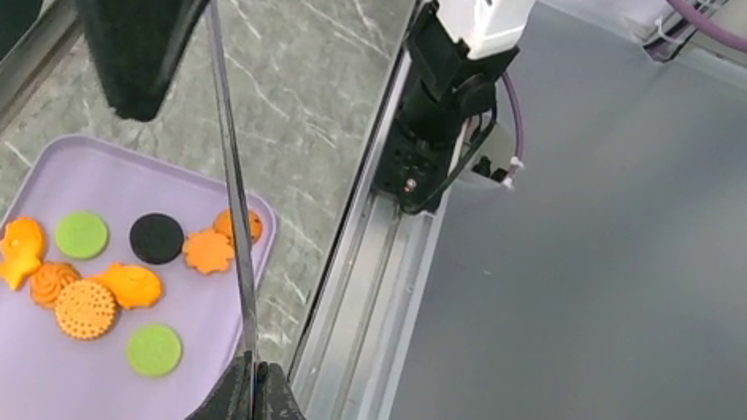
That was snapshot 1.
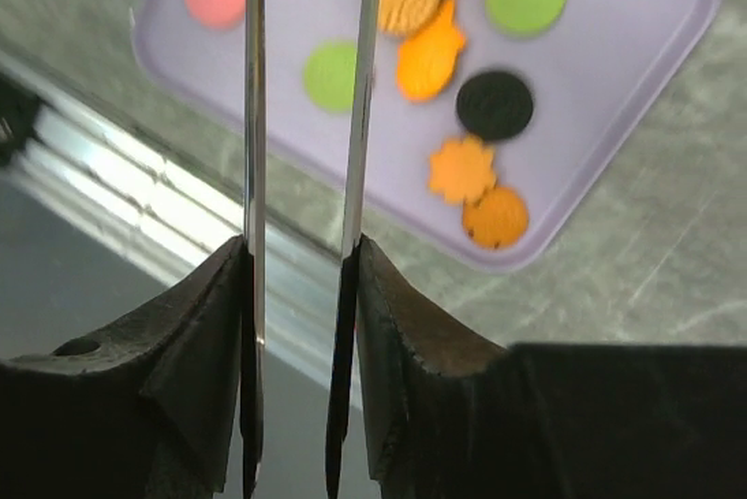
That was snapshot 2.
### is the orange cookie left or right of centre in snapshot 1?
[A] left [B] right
A

